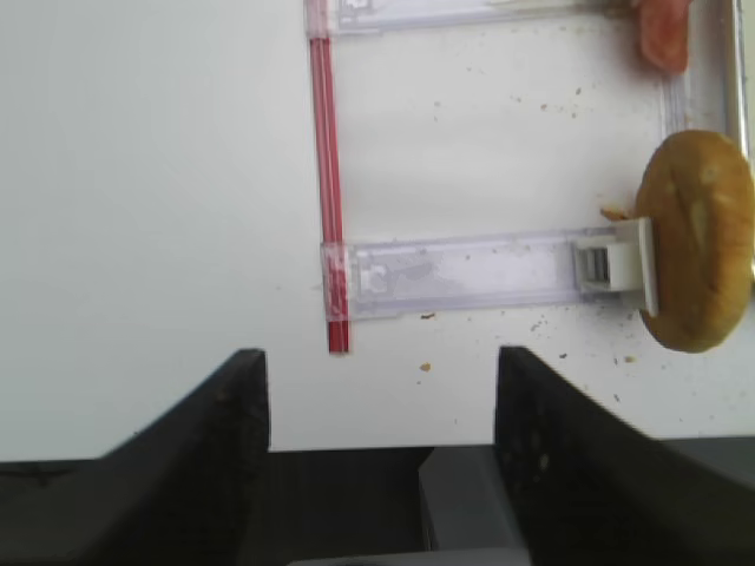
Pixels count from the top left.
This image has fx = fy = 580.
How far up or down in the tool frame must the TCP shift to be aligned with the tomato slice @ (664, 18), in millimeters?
up 74

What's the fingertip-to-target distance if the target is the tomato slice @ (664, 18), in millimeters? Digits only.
206

